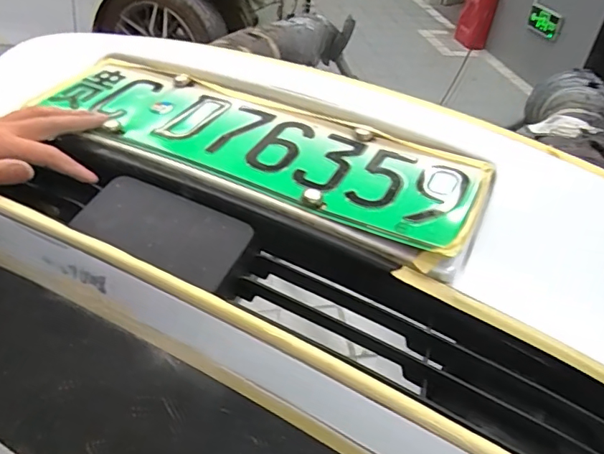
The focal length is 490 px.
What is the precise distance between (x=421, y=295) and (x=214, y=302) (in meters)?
0.16

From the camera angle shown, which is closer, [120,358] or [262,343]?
[262,343]

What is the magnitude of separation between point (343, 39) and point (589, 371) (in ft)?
3.28

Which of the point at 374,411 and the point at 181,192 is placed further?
the point at 181,192

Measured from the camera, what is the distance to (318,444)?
0.34 m

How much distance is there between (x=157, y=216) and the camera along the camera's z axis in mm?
441

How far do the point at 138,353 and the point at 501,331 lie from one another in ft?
0.93

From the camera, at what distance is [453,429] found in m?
0.30

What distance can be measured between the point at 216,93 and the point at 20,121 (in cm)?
19.8

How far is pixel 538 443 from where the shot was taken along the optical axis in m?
0.36

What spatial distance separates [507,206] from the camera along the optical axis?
1.575ft

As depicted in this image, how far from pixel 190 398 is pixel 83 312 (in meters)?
0.11

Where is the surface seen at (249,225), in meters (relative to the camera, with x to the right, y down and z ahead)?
(-0.045, -0.002, 0.428)

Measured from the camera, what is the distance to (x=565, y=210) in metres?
0.47

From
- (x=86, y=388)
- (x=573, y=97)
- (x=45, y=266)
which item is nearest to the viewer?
(x=45, y=266)

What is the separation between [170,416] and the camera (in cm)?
40.1

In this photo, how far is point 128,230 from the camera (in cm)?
43.9

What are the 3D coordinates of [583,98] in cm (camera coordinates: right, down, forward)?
(50.8, -23.2, 88.4)

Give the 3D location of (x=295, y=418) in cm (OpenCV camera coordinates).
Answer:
(-0.5, 13.2, 33.9)

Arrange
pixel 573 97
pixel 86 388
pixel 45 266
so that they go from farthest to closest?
pixel 573 97 > pixel 86 388 > pixel 45 266

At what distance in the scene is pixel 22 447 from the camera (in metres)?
0.53

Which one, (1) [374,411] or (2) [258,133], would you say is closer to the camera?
(1) [374,411]

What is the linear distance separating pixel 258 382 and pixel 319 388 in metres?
0.05
